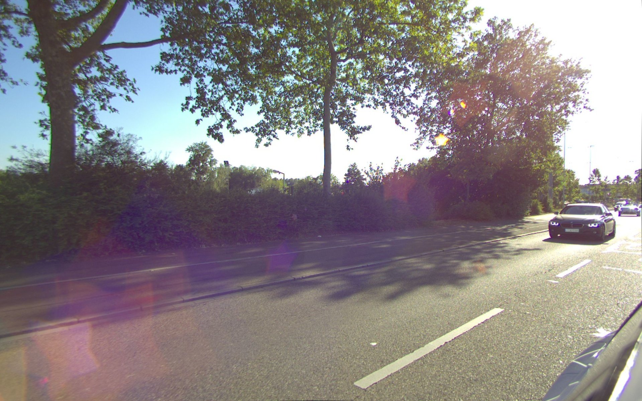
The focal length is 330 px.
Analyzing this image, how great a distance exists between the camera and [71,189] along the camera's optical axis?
7849 millimetres

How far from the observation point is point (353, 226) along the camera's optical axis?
13451 mm

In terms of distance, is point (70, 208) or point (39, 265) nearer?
point (39, 265)

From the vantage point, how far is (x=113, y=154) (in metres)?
8.69

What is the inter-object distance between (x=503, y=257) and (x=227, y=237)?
7.75m

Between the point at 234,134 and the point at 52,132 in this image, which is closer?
the point at 52,132

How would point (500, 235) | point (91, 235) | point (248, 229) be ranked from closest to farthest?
point (91, 235)
point (248, 229)
point (500, 235)

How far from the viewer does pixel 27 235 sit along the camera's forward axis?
22.8 feet

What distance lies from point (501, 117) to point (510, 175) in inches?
204

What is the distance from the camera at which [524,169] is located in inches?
1003

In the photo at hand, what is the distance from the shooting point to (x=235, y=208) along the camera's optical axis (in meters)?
10.3

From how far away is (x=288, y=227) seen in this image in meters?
11.4

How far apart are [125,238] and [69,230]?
113cm

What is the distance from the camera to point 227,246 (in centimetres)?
964

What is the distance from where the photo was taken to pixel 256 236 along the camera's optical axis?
1060 centimetres

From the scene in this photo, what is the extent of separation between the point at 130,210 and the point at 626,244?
15571mm

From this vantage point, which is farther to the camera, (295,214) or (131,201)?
(295,214)

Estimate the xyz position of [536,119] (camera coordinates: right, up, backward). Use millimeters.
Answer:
(14662, 4934, -22147)

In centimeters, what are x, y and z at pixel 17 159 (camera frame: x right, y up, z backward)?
(-754, 90, -837)

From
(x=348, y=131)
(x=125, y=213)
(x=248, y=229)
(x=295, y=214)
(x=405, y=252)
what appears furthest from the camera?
(x=348, y=131)

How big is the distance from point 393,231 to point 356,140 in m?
6.04

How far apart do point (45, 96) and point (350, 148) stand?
12931 millimetres

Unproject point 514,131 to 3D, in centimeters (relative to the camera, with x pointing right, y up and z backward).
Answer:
(1437, 458, -2412)
